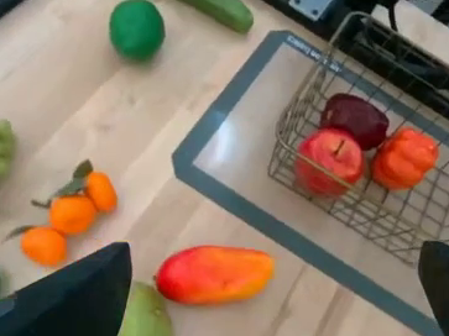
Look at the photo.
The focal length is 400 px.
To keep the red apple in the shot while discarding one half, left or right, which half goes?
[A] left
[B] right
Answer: [A] left
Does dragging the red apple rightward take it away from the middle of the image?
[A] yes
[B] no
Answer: [A] yes
